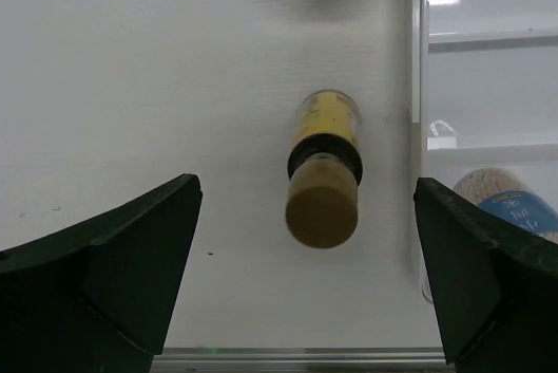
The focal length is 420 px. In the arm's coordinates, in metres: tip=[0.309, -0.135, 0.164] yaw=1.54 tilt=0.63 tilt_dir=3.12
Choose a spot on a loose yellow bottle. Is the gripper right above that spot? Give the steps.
Loose yellow bottle: at (323, 180)
Going straight down, the gripper lands at: (306, 177)
Offset right in the image ≈ 0.007 m
Offset up in the image ≈ -0.001 m
Image right, in the arm's axes = (cos(yaw), sin(yaw)) = (cos(1.54), sin(1.54)) = (0.031, 1.000)
Image up, in the arm's axes = (-sin(yaw), cos(yaw)) = (-1.000, 0.031)
Move = offset right × image right + offset up × image up = 0.007 × (0.031, 1.000) + (-0.001) × (-1.000, 0.031) = (0.001, 0.007) m
Target = tip + move = (0.309, -0.135) + (0.001, 0.007) = (0.310, -0.128) m
Distance to move = √(0.001² + 0.007²) = 0.007 m
Lined up (within 0.02 m)? 0.007 < 0.02, so yes
